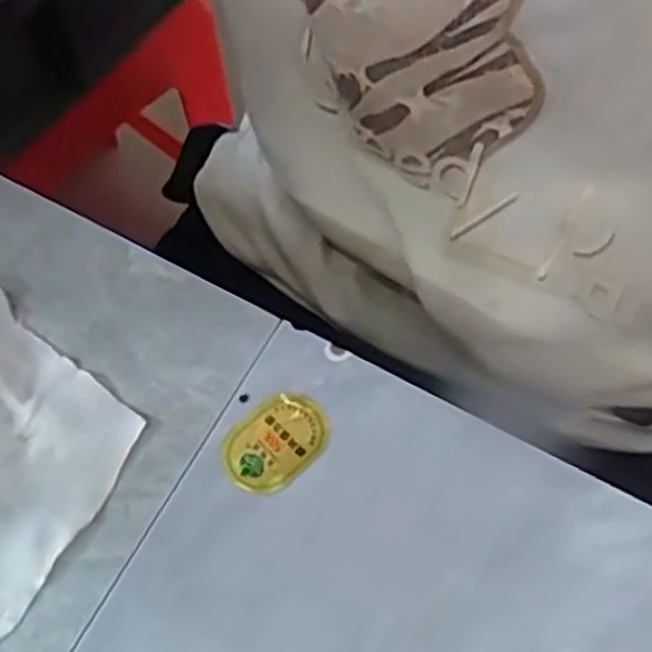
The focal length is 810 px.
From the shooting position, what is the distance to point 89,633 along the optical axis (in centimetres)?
16.6

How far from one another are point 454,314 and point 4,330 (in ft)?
0.551

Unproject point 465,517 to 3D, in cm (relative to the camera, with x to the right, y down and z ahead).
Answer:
(3.3, 4.5, 18.7)

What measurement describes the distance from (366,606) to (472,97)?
16.1cm

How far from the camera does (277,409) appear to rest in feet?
0.640

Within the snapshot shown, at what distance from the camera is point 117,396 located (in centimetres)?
19.2

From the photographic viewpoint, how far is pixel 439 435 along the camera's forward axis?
19.7cm

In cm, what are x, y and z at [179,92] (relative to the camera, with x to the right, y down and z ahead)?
(-13.0, -20.3, 74.5)

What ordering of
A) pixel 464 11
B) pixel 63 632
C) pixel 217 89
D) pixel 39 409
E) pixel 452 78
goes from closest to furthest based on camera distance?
pixel 63 632, pixel 39 409, pixel 464 11, pixel 452 78, pixel 217 89

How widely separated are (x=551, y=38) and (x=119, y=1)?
1.523 ft

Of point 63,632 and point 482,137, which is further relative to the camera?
point 482,137

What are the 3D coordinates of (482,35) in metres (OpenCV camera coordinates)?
(0.042, -0.077, 0.236)

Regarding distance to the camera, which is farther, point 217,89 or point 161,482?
point 217,89

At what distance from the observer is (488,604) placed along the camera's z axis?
17.7cm

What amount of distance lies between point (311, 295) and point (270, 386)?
0.553ft

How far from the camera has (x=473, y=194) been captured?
0.299 meters

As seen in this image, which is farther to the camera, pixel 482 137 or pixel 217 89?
pixel 217 89

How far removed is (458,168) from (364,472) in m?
0.142

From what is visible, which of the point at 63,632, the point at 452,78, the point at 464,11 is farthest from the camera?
the point at 452,78

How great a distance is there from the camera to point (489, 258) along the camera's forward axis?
0.967ft

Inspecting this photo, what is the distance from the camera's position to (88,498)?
7.01 inches

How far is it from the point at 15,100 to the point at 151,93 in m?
0.181

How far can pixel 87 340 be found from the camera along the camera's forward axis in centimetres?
20.0
